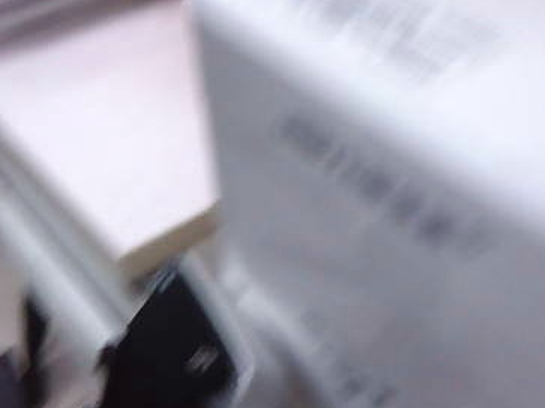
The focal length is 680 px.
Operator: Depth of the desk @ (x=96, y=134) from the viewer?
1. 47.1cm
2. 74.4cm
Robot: 1.
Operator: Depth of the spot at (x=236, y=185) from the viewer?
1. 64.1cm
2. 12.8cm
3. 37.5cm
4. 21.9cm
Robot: 4.
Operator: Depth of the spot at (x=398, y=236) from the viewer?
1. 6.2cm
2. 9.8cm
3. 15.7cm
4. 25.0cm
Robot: 3.
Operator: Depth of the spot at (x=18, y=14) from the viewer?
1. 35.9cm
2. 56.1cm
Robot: 2.
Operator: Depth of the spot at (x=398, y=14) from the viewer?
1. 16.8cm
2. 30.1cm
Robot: 1.
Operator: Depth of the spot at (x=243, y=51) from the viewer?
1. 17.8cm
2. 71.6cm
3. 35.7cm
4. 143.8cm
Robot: 1.
